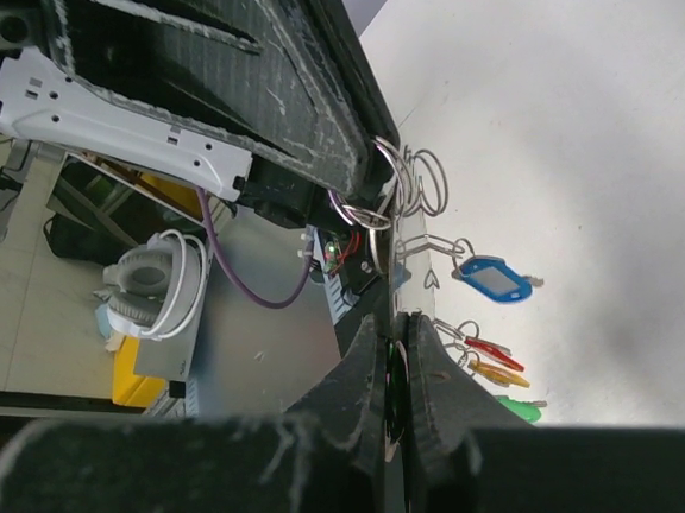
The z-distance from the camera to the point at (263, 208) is 51 centimeters.
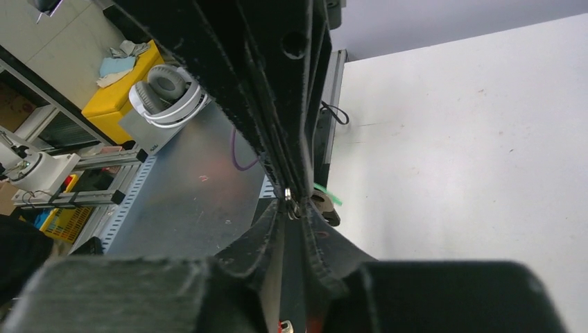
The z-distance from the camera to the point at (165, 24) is 9 centimeters.
